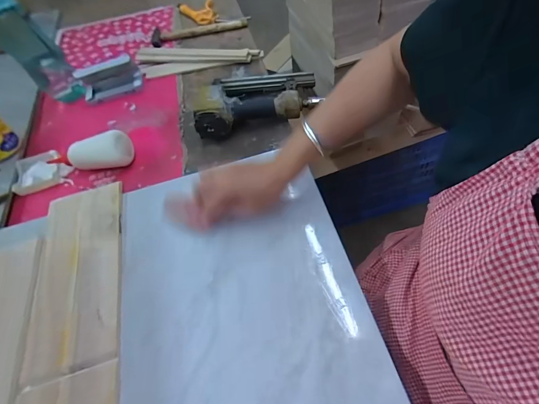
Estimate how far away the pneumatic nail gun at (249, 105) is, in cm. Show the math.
Edges: (193, 117), (315, 82)
Real size: about 25.1 cm
Size in pixels = sqrt((315 - 193)^2 + (117 - 82)^2) = 127 px
Focal length: about 300 px
Distance = focal length * real size / size in pixels = 300 * 25.1 / 127 = 59.3 cm
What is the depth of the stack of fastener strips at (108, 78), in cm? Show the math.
Edges: (83, 87), (139, 68)
Real size: about 13.2 cm
Size in pixels = sqrt((139 - 83)^2 + (87 - 68)^2) = 59 px
Distance = focal length * real size / size in pixels = 300 * 13.2 / 59 = 67.1 cm
